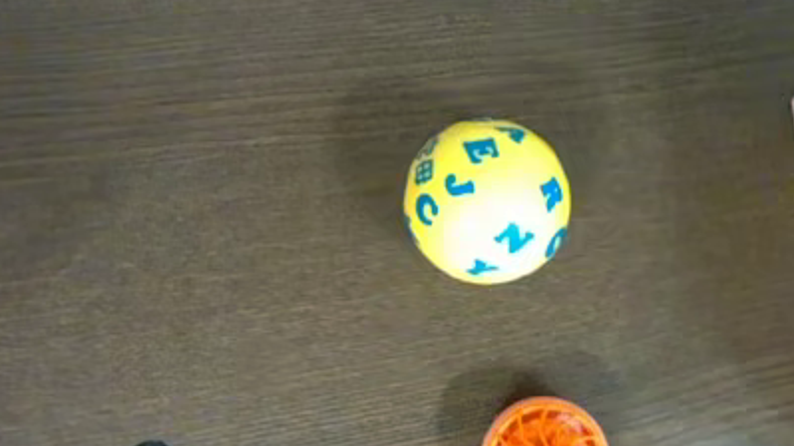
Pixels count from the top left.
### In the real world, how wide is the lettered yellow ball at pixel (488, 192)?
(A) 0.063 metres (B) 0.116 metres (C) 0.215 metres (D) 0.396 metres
A

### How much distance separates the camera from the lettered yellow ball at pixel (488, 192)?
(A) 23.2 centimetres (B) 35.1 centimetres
A

